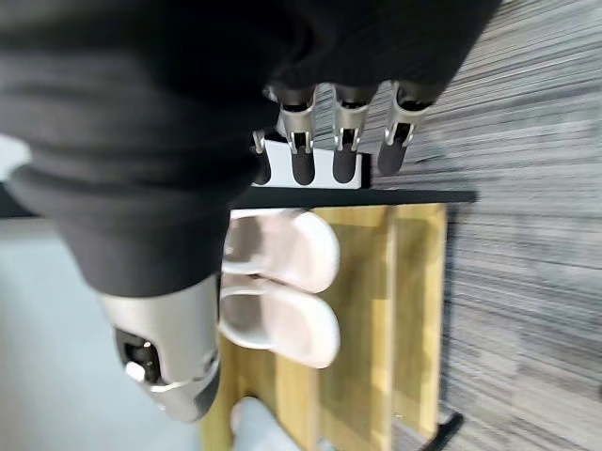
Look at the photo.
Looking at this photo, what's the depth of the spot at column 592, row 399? 49.7 centimetres
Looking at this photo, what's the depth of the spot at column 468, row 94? 60.4 centimetres
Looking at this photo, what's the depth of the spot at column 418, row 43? 6.2 centimetres
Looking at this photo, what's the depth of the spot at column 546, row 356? 54.8 centimetres
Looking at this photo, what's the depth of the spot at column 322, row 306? 32.1 centimetres
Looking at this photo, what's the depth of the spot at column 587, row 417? 50.4 centimetres
